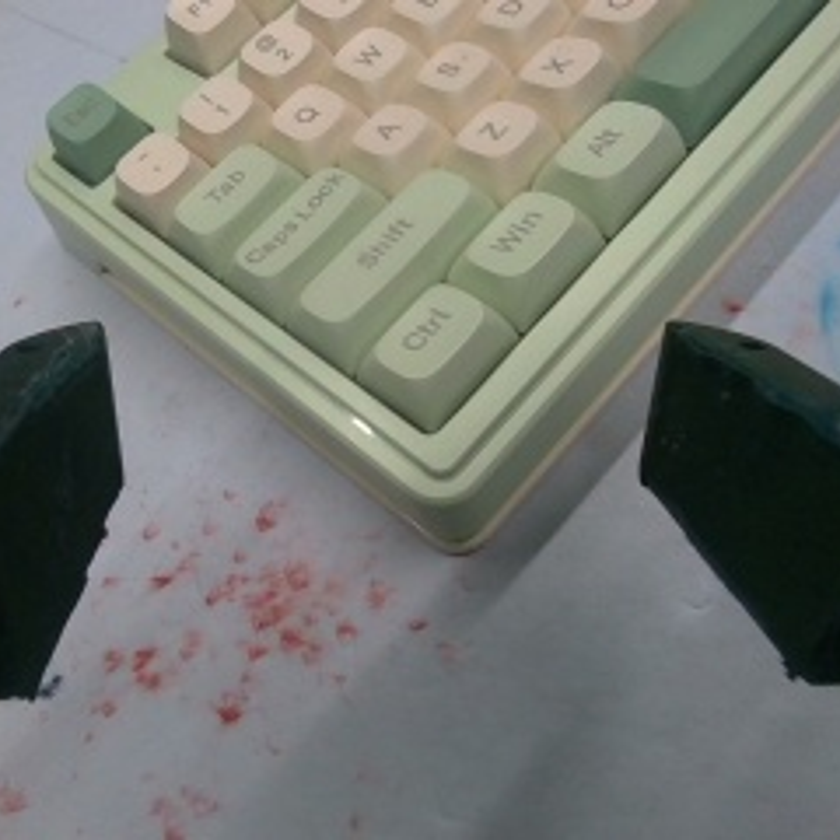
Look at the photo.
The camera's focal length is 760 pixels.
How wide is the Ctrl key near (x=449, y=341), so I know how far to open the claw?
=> 22 millimetres.
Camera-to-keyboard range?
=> 137 millimetres.
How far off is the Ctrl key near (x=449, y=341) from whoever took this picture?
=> 121 millimetres.
